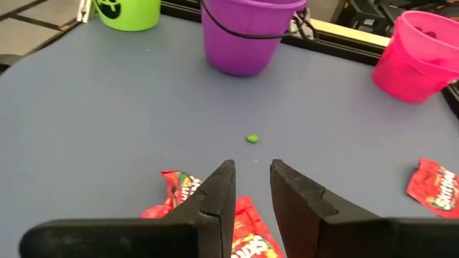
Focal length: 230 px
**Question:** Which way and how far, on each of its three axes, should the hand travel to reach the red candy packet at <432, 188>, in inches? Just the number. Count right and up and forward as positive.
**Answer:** 9.8, -4.7, 6.1

